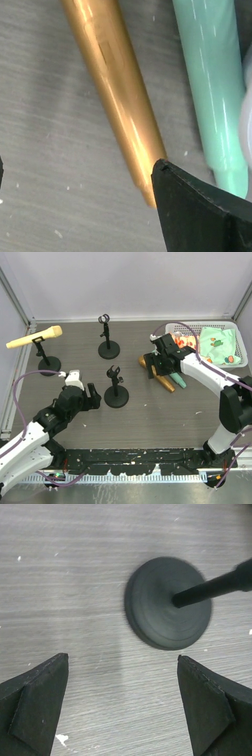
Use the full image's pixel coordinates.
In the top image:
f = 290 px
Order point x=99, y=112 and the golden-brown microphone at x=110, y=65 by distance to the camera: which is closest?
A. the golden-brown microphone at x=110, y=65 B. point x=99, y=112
A. the golden-brown microphone at x=110, y=65
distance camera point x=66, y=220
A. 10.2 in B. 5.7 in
A. 10.2 in
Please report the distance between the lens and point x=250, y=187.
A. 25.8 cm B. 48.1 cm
A. 25.8 cm
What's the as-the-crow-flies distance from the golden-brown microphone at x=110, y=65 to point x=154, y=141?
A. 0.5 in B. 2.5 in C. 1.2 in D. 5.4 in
B. 2.5 in
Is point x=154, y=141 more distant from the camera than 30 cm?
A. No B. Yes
A. No
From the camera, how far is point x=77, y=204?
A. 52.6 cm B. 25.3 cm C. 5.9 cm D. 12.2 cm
B. 25.3 cm
